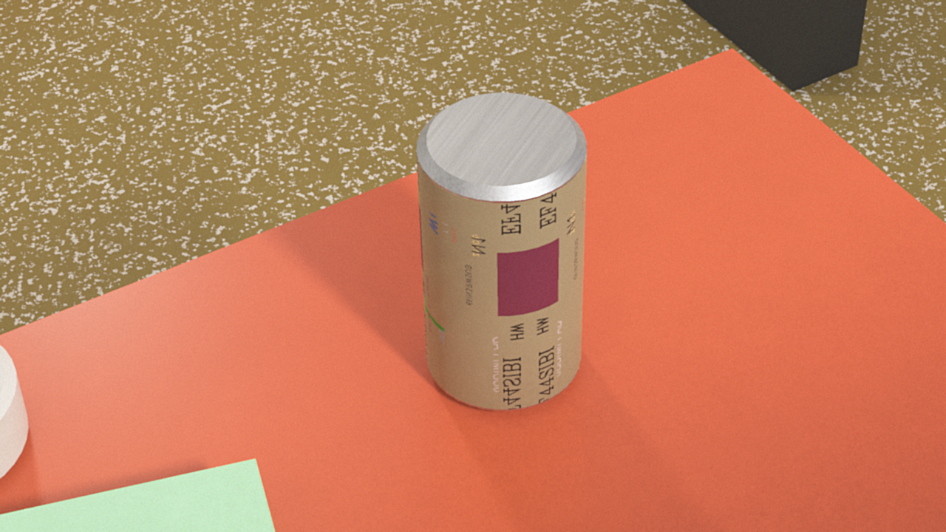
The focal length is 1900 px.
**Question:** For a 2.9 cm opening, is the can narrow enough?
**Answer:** no

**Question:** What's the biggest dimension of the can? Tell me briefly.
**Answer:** Roughly 13.2 cm.

